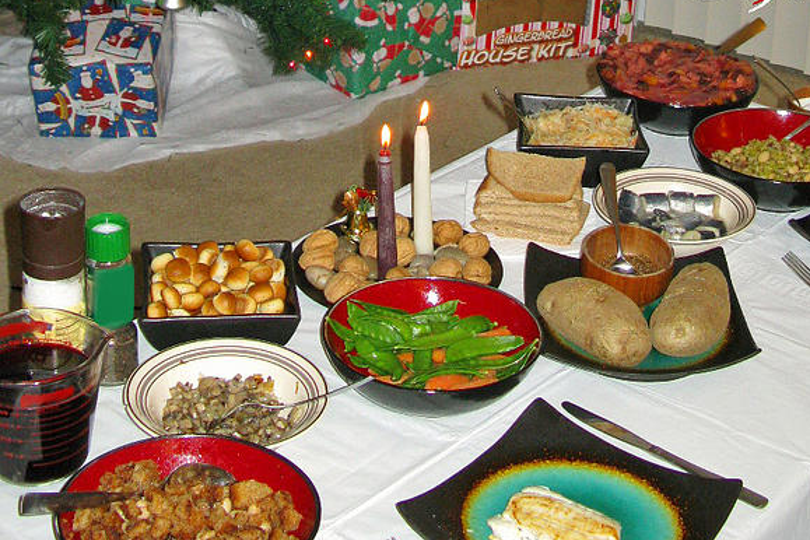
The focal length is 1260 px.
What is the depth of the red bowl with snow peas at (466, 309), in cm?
132.9
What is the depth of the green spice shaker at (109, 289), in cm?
129.2
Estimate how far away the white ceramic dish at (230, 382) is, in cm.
131.7
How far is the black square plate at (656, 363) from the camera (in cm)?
141.5
